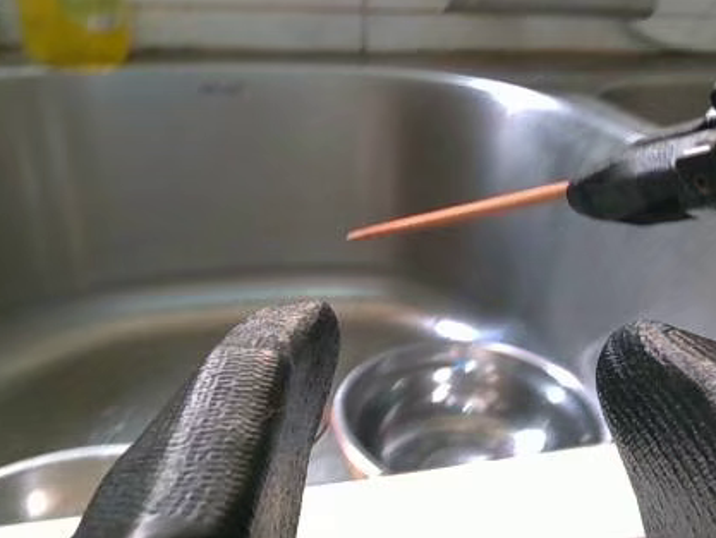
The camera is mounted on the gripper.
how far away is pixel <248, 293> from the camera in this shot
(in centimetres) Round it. Pixel <248, 293> sits about 58 cm away.
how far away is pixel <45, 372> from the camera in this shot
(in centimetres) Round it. Pixel <45, 372> sits about 51 cm away.
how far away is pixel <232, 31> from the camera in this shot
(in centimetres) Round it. Pixel <232, 31> sits about 57 cm away.
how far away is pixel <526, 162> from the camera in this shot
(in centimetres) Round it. Pixel <526, 162> sits about 48 cm away.
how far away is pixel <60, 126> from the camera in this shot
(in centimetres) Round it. Pixel <60, 126> sits about 51 cm away.
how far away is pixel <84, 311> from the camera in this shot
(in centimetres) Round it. Pixel <84, 311> sits about 55 cm away.
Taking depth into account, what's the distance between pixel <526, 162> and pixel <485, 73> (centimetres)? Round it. roughly 9 cm
